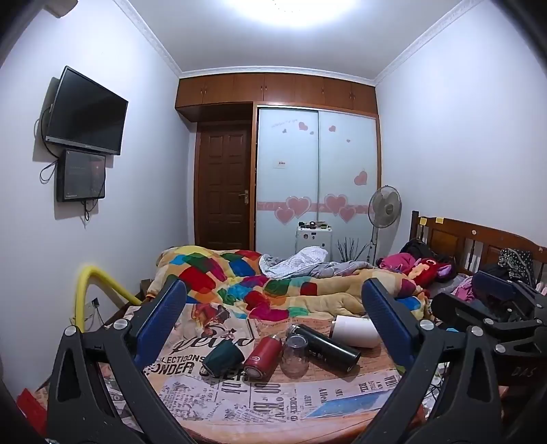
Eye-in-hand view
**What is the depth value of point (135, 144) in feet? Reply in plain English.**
The depth of point (135, 144) is 4.8 feet.

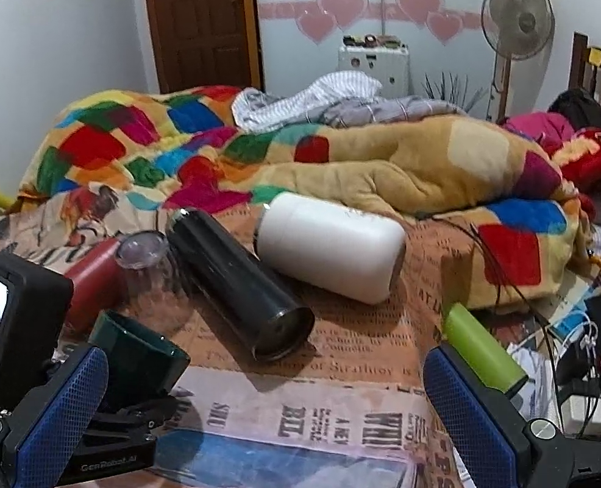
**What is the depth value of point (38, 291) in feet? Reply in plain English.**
The depth of point (38, 291) is 0.5 feet.

